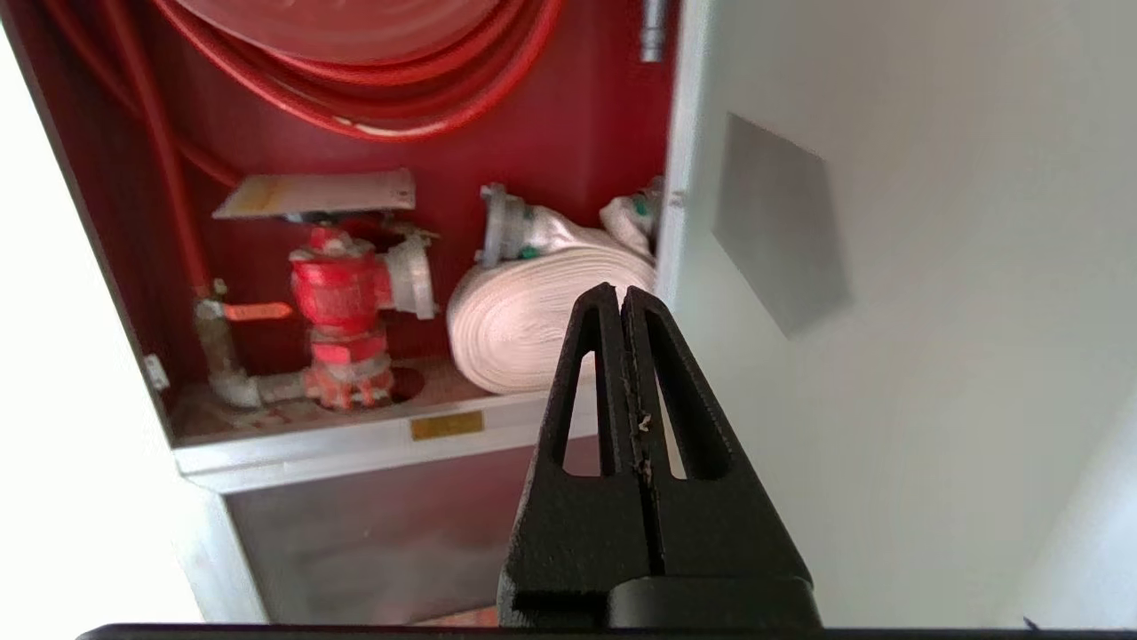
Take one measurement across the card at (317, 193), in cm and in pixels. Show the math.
Actual span ≈ 19.5 cm
Edges: (228, 198), (414, 189)
Span in the image = √((414 - 228)² + (198 - 189)²) = 186 px
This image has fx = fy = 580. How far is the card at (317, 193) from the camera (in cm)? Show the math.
Depth = focal length · actual span / span in the image = 580 · 19.5 / 186 = 60.8 cm
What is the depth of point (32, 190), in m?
0.52
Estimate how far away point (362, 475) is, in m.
0.74
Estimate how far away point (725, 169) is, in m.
0.56
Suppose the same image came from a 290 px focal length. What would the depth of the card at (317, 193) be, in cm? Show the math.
Depth = focal length · actual span / span in the image = 290 · 19.5 / 186 = 30.4 cm
